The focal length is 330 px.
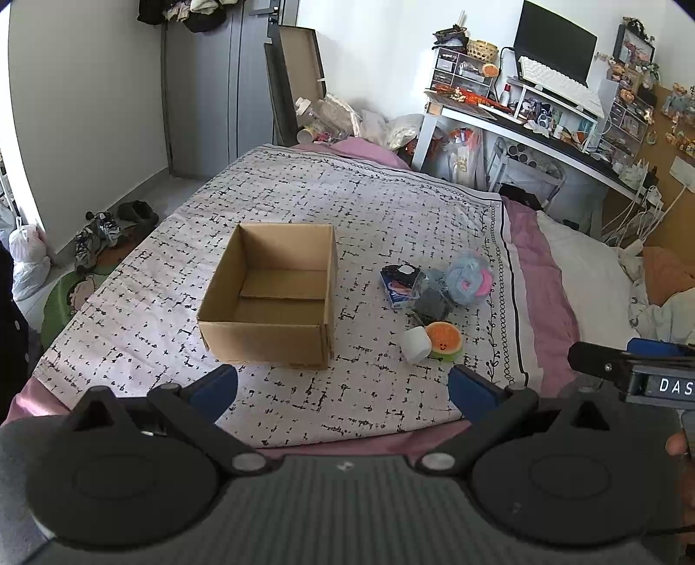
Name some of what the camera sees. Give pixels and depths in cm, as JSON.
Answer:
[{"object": "blanket", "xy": [391, 209], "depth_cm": 71.3}, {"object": "box", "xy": [269, 296], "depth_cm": 48.6}]

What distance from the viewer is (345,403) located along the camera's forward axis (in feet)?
1.230

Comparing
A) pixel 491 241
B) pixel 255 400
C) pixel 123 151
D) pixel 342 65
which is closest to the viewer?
pixel 255 400

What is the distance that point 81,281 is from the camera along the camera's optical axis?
1.008 metres

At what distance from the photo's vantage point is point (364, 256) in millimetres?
576

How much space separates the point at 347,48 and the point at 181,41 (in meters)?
0.877

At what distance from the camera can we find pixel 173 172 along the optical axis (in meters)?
1.659

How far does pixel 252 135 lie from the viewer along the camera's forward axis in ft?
4.670

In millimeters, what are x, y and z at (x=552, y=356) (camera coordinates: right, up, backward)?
(348, -110, -451)

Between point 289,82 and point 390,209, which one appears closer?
point 390,209

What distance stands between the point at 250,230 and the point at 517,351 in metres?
0.470

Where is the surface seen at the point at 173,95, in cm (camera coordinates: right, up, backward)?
(-91.9, 105.1, -133.7)

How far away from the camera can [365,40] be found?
1020mm

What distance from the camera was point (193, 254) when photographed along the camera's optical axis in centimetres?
54.9

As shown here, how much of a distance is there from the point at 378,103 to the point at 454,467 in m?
1.407

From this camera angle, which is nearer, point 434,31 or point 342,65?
point 434,31

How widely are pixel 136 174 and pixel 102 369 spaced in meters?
1.486

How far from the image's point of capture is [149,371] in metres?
0.377
